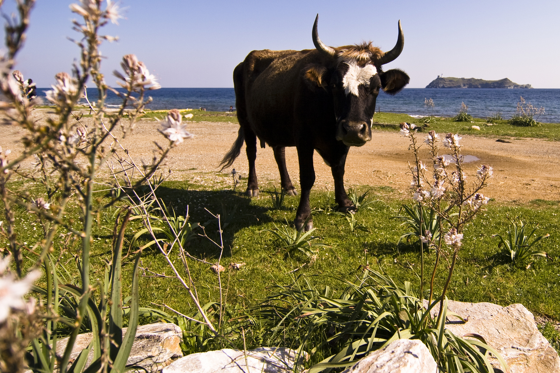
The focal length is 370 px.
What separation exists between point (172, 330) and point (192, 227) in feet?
7.53

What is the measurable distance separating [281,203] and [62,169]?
17.7ft

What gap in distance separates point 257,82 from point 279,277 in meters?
4.07

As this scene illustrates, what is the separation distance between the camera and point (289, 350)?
2396 millimetres

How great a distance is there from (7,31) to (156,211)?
17.0 ft

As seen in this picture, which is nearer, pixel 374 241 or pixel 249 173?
pixel 374 241

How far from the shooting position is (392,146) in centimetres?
1358

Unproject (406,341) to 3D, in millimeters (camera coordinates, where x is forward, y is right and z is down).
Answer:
(2062, 703, 867)

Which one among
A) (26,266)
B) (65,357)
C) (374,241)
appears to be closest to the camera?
(65,357)

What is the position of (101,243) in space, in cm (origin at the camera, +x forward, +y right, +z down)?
(489, -236, 75)

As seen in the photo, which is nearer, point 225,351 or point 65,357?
point 65,357

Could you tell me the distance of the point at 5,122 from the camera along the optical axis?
35.4 inches

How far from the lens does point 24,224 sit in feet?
17.8

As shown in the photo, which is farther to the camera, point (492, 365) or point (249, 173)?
point (249, 173)

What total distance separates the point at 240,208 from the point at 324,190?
205cm

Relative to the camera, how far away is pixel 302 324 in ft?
9.20

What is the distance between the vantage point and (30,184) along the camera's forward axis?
25.1ft

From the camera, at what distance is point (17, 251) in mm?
1271

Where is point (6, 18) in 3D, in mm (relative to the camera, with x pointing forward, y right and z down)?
(771, -570, -350)

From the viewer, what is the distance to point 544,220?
5742mm

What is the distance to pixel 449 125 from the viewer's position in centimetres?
2019

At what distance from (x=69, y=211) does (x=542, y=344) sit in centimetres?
626

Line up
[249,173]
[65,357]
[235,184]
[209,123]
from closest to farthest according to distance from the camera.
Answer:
[65,357], [235,184], [249,173], [209,123]
